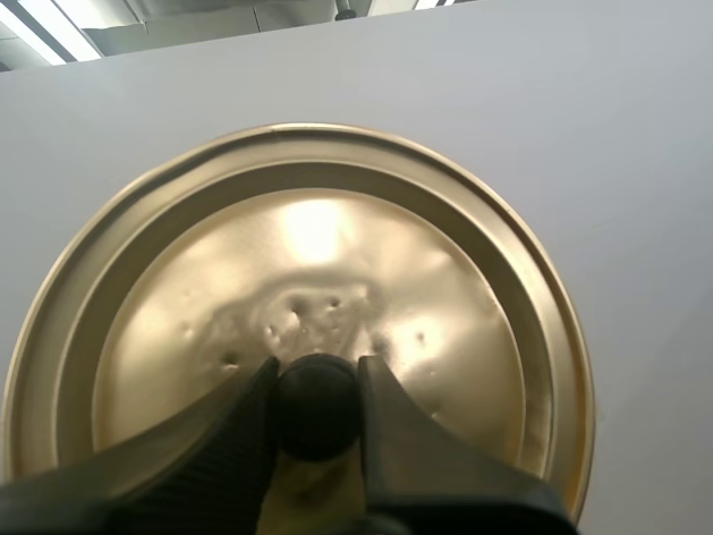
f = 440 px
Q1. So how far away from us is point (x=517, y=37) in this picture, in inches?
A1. 14.4

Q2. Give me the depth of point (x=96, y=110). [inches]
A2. 12.4

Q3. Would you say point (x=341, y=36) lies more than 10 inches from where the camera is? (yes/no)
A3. yes

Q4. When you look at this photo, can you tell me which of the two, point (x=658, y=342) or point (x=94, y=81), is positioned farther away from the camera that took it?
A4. point (x=658, y=342)

